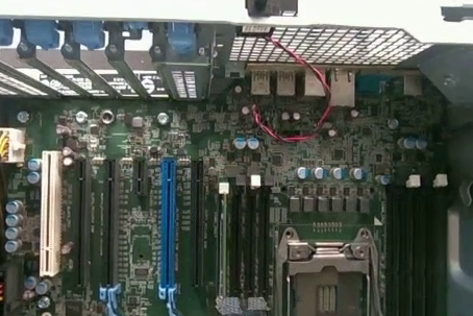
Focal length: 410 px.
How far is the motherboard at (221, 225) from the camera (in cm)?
29.5
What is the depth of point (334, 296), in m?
0.299
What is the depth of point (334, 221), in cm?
30.3
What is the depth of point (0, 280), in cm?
26.9
